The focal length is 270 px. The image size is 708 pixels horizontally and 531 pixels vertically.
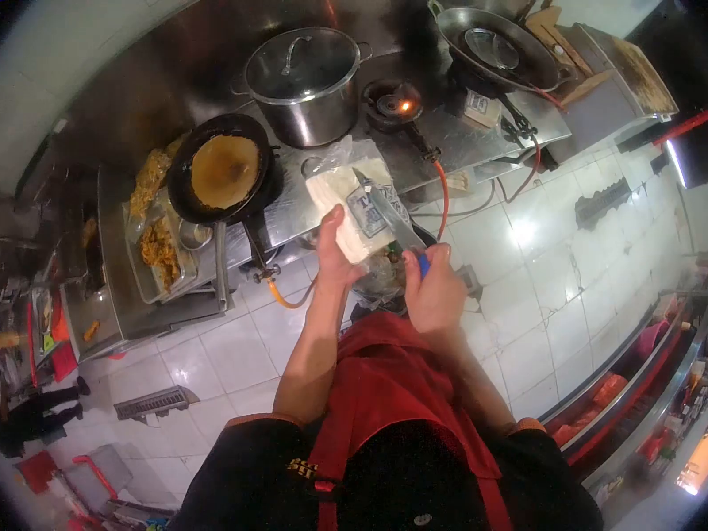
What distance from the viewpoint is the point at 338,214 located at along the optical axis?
1.081 ft

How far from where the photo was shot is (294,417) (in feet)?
1.140

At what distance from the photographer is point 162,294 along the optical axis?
2.329ft

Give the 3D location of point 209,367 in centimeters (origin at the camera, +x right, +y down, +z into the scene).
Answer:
(-88.8, 61.9, 141.8)

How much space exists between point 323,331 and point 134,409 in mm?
2197

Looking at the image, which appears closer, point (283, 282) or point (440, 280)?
point (440, 280)

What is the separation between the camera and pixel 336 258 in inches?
14.06

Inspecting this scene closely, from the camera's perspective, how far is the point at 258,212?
765 millimetres

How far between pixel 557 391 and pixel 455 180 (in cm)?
163.9

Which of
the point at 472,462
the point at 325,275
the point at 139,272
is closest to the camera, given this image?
the point at 472,462

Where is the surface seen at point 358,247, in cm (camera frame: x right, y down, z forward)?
(0.5, -2.2, 33.2)

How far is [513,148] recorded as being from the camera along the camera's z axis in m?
0.822

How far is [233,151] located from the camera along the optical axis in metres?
0.666

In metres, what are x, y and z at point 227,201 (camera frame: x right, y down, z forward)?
(-0.338, -0.172, 0.659)

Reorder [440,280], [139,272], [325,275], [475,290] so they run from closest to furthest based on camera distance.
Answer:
[440,280] → [325,275] → [139,272] → [475,290]

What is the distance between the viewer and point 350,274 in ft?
1.263

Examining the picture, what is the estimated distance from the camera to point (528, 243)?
4.826ft

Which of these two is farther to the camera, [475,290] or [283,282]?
[475,290]

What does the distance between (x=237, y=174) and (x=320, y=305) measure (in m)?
0.494

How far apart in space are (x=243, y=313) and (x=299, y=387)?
3.951 feet

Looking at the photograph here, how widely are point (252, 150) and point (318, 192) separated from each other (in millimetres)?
462

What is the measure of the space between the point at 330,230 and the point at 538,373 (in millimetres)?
1819
